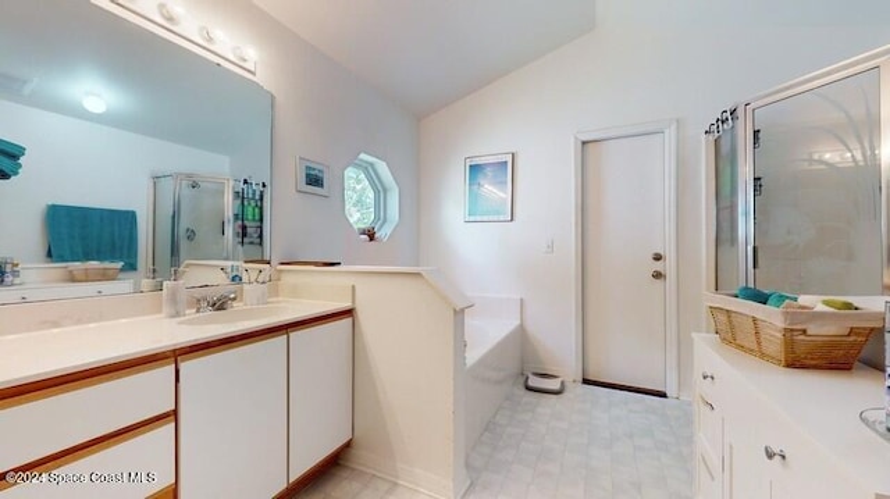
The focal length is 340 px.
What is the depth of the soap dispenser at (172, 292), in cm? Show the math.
Endpoints: (174, 267), (174, 317)
Real size ≈ 19.9 cm
Size in pixels = 317 - 267 = 50 px
Depth = focal length × real size / size in pixels = 340 × 19.9 / 50 = 135.3 cm
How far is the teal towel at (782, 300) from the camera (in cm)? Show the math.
Endpoints: (768, 295), (796, 300)
Real size ≈ 8.2 cm
Size in pixels = √((796 - 768)² + (300 - 295)²) = 28 px
Depth = focal length × real size / size in pixels = 340 × 8.2 / 28 = 99.6 cm
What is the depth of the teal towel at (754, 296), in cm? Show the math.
Endpoints: (735, 290), (768, 298)
Real size ≈ 10.6 cm
Size in pixels = √((768 - 735)² + (298 - 290)²) = 34 px
Depth = focal length × real size / size in pixels = 340 × 10.6 / 34 = 106.0 cm
